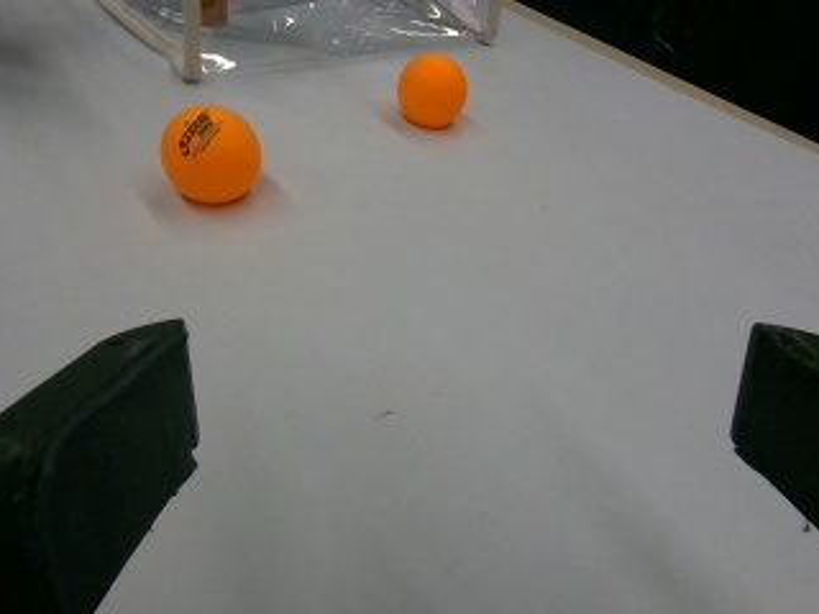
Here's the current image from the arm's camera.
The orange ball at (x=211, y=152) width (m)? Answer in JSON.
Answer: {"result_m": 0.04}
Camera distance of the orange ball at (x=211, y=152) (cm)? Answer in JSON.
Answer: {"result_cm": 22}
